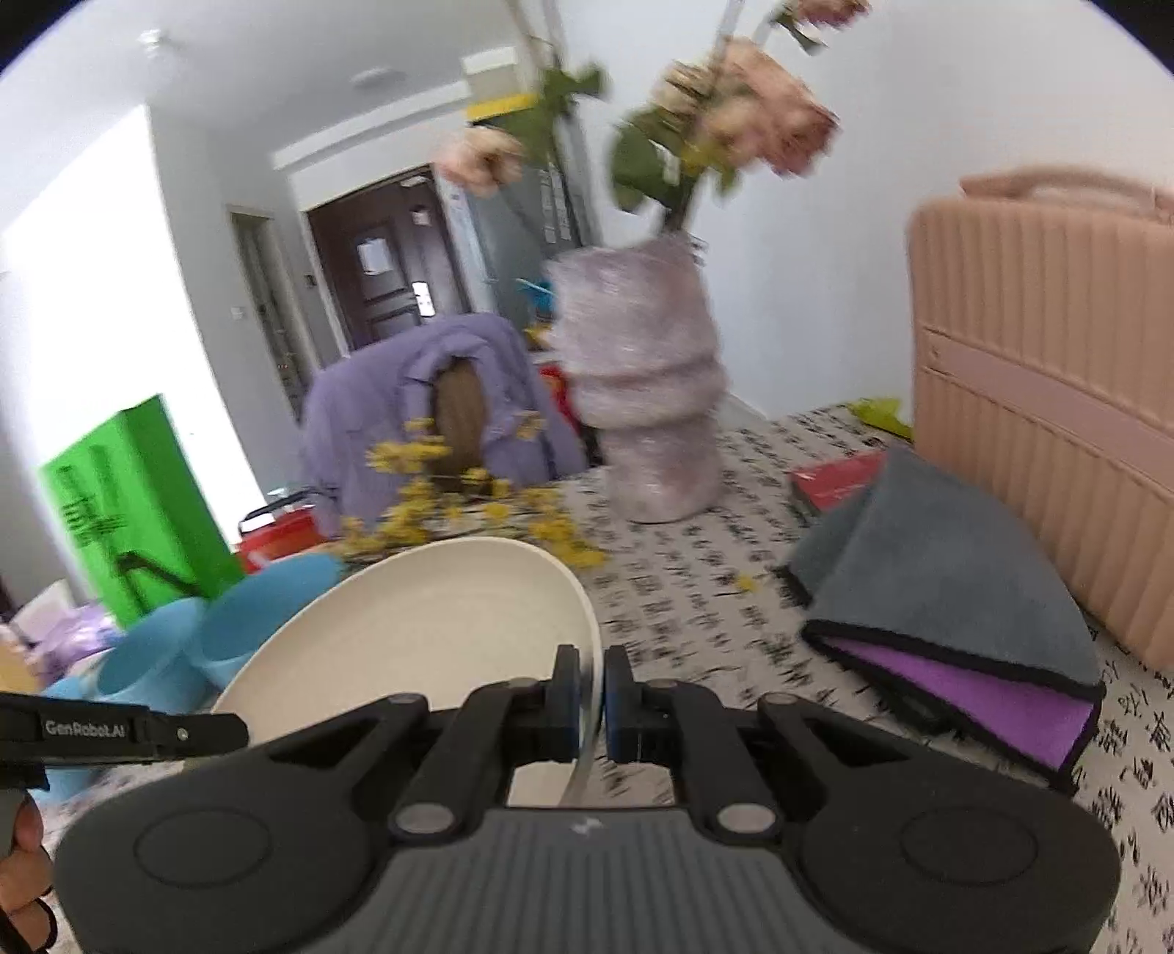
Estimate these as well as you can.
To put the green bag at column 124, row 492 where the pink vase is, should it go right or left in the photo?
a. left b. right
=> b
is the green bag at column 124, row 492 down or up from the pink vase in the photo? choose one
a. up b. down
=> b
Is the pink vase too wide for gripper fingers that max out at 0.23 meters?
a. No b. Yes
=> a
